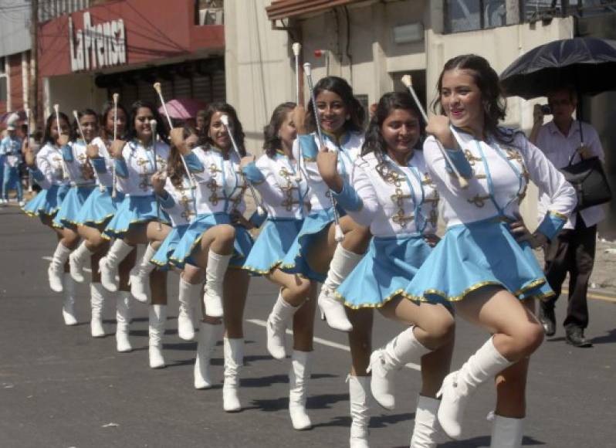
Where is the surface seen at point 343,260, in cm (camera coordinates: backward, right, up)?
(-698, 19, -19)

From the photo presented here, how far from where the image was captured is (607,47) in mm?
10523

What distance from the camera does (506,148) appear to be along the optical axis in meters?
5.70

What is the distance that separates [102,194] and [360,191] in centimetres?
543

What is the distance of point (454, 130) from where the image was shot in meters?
5.70

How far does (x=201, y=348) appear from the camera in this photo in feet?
27.9

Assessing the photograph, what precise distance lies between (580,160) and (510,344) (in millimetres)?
5228

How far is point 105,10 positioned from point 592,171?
25906mm

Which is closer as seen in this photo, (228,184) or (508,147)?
(508,147)

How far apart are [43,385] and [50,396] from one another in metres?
0.39

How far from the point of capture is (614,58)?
10438 millimetres

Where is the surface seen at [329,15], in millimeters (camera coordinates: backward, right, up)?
(-24078, 386, 3781)

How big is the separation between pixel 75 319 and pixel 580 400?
17.3 ft

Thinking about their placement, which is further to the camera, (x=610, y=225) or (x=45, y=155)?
(x=610, y=225)

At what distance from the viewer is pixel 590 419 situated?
758cm

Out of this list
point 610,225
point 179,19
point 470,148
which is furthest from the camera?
point 179,19

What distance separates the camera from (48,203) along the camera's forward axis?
40.9 ft

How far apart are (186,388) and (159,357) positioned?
0.89 meters

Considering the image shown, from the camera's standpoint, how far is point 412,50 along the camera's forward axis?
21.5 metres

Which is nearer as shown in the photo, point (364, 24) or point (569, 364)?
point (569, 364)

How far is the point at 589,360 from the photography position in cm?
953

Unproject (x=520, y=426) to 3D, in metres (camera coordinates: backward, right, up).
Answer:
(-5.50, 0.88, -0.84)

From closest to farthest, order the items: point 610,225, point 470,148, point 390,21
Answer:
point 470,148 → point 610,225 → point 390,21
